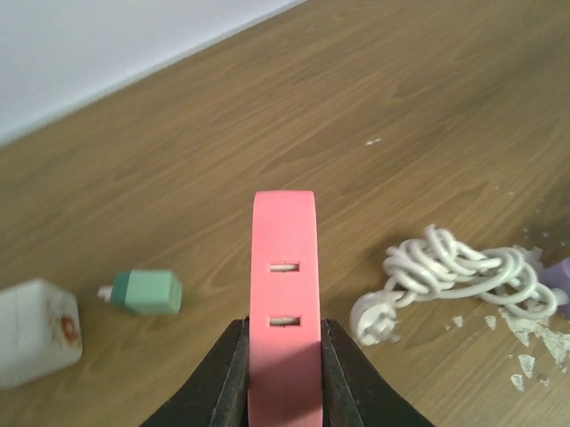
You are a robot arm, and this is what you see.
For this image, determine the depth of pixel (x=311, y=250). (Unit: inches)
3.4 inches
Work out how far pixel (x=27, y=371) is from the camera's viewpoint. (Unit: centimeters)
25.1 centimeters
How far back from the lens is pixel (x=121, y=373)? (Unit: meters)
0.277 meters
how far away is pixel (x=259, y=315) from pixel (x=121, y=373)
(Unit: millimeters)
254 millimeters
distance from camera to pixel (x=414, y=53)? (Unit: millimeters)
459 millimeters
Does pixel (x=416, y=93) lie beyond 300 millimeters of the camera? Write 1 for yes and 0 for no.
1
